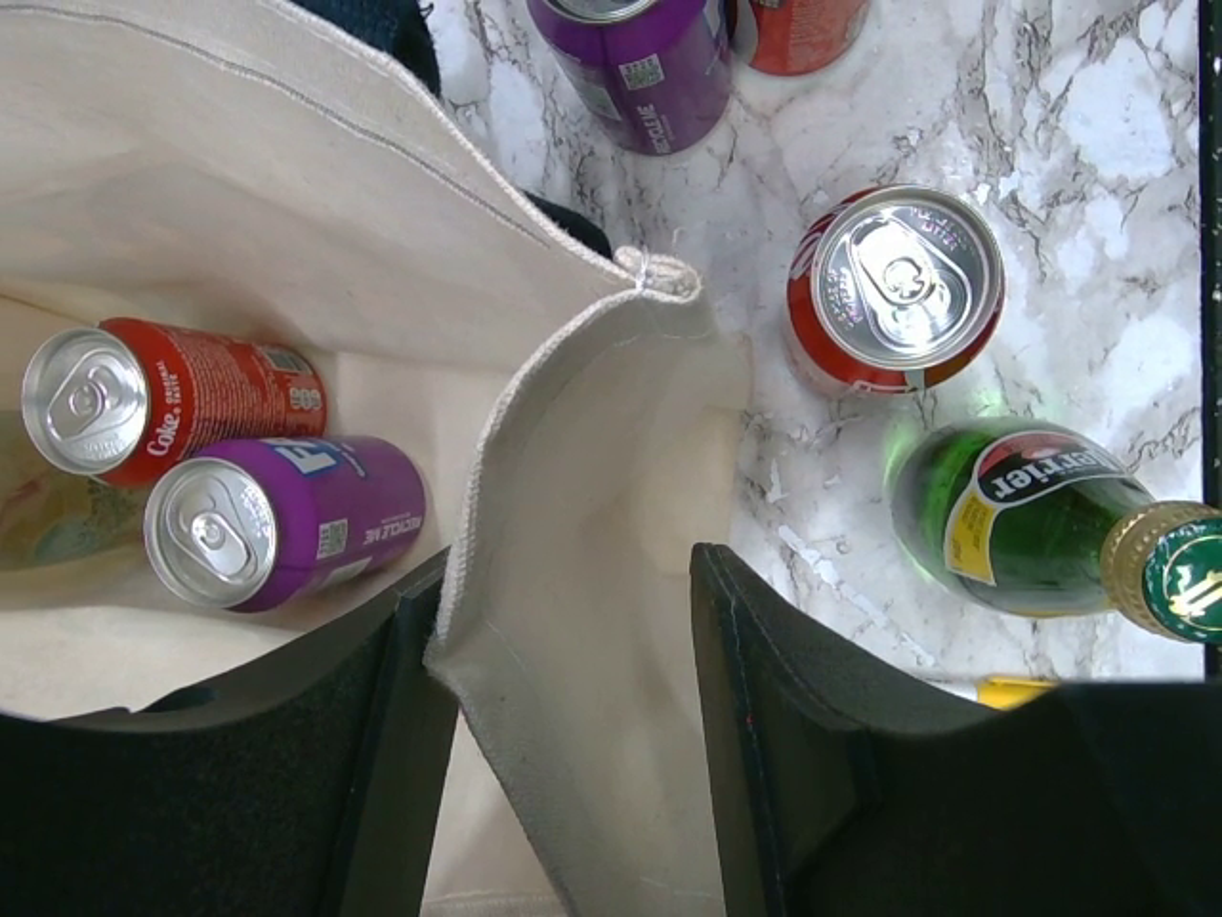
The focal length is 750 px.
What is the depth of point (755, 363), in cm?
34.0
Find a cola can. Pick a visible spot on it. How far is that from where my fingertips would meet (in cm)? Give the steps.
Where the fingertips would meet: at (581, 561), depth ≈ 14.9 cm
Cola can: at (165, 396), depth ≈ 27.0 cm
Ahead = object depth − fingertip depth = 27.0 − 14.9 = 12.1 cm
Right of the fingertips ≈ -15.8 cm
Down from the fingertips ≈ -4.5 cm
Distance = √(ahead² + right² + down²) = √(12.1² + (-15.8)² + (-4.5)²) = 20.4 cm
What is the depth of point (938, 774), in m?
0.04
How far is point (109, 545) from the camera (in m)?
0.33
